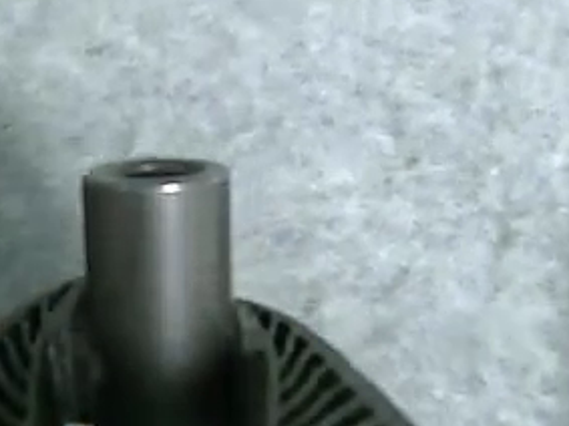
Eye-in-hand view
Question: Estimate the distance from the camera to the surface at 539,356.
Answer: It's about 0.203 meters away.

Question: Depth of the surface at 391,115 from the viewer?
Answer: The surface at 391,115 sits about 0.221 meters away.

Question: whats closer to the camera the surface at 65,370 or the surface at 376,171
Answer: The surface at 65,370 is the nearer one.

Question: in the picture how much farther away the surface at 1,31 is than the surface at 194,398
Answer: The surface at 1,31 is farther by 0.081 meters.

